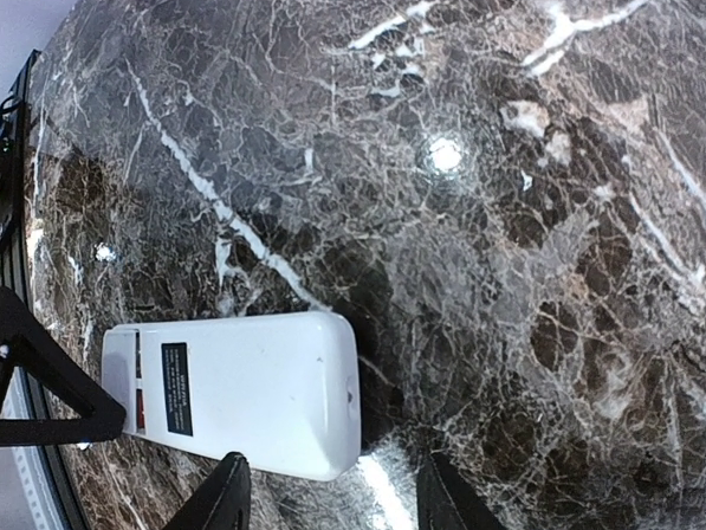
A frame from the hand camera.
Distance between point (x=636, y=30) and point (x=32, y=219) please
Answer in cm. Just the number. 42.3
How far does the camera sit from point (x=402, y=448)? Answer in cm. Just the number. 12.3
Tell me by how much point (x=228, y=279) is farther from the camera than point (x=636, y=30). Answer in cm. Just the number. 5.9
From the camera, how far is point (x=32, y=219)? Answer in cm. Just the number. 27.7
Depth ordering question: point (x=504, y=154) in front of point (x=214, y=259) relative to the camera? Yes
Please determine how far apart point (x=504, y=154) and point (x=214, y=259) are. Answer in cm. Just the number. 12.3
